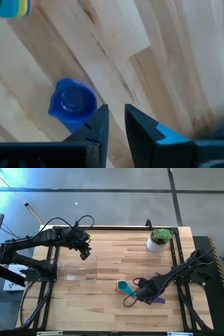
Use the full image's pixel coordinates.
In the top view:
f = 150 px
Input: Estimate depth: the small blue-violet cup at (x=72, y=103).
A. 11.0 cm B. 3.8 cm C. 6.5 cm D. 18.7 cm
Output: D. 18.7 cm
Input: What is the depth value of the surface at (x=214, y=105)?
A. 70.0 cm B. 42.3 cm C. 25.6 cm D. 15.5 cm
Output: C. 25.6 cm
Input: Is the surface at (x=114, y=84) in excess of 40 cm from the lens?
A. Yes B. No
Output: B. No
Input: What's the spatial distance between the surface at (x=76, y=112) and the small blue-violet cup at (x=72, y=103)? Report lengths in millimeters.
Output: 14 mm
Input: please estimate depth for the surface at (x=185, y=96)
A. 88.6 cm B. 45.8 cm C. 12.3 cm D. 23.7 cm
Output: D. 23.7 cm
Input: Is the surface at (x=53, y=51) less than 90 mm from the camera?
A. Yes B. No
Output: B. No
